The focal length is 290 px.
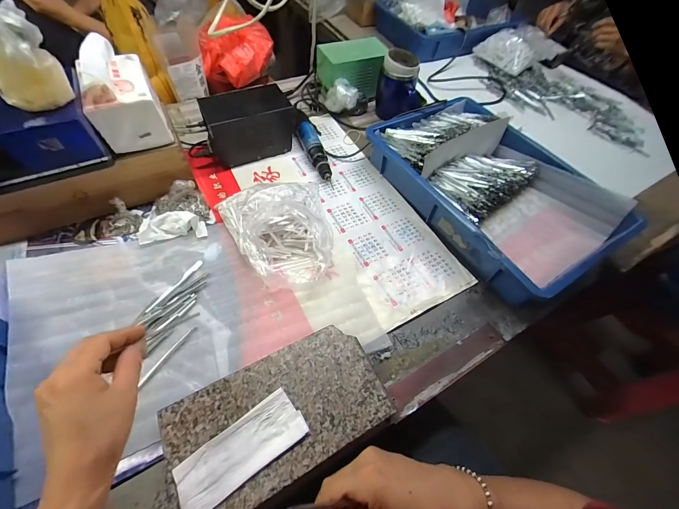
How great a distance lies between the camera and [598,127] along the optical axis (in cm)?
85.5

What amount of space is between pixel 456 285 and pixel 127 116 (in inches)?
22.26

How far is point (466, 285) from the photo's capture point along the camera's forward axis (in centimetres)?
47.8

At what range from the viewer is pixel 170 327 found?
0.414 m

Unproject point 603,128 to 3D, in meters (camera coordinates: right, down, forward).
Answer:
(0.758, -0.361, 0.840)

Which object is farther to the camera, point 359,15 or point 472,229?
point 359,15

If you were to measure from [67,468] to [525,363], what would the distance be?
1.204 m

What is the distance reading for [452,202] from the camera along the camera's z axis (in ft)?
1.633

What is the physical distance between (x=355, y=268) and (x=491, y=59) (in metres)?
0.935

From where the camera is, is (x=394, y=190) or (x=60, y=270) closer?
(x=60, y=270)

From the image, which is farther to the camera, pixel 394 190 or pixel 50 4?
pixel 50 4

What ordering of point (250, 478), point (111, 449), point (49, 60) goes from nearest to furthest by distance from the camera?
point (111, 449), point (250, 478), point (49, 60)

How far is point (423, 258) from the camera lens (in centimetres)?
51.7

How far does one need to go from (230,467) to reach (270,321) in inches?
6.93

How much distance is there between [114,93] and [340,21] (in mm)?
976

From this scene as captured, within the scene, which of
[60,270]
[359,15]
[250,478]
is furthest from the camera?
[359,15]

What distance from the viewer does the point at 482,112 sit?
65.8cm

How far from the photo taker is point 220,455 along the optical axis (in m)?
0.312

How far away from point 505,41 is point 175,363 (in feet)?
4.098

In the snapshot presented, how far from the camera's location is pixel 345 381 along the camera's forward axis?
362mm

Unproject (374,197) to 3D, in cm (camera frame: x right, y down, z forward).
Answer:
(7.2, -11.6, 59.4)

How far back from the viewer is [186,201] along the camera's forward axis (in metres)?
0.529

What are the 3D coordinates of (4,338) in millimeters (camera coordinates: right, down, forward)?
(-422, 106, 371)
